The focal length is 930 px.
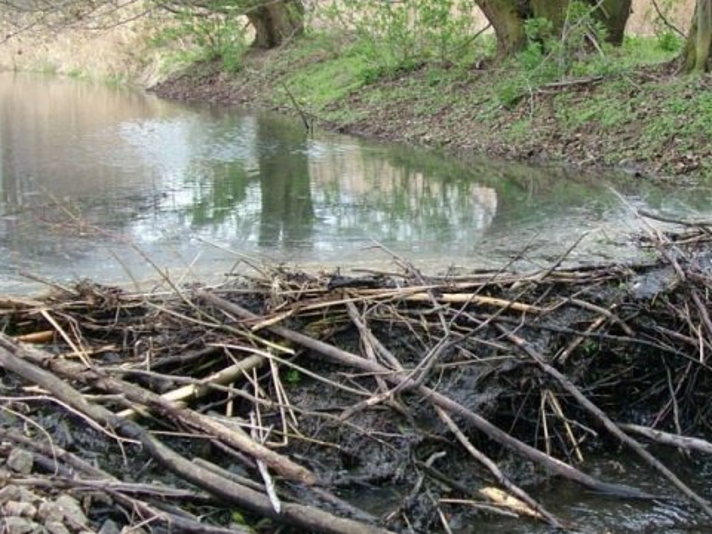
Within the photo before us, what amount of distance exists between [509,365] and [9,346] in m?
2.30

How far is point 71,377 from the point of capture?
4.13m

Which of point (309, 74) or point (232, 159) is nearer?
point (232, 159)

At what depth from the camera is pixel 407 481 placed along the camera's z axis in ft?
13.3

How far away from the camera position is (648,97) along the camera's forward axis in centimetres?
1168

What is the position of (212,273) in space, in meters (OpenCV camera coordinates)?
(-0.91, 0.04, 6.01)

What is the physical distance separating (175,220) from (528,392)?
4.55m

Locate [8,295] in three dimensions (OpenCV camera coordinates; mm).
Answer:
(-1882, 159, 5168)

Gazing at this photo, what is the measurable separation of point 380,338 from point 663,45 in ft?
34.9

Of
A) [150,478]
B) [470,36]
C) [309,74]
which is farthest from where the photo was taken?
[309,74]

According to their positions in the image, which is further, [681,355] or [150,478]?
[681,355]

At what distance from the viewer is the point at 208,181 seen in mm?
10308

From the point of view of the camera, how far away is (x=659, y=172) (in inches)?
401

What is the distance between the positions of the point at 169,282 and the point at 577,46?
1009 centimetres

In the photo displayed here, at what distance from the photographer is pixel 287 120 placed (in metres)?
17.0

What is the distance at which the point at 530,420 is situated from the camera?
4429 millimetres

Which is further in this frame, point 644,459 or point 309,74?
point 309,74

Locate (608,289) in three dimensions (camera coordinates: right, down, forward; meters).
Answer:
(1.38, 0.12, 4.98)

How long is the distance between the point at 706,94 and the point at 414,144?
13.7 ft

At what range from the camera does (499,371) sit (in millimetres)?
4410

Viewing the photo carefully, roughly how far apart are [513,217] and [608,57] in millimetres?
6141

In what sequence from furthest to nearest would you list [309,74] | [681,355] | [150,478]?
[309,74], [681,355], [150,478]

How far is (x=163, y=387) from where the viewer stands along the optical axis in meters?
4.19
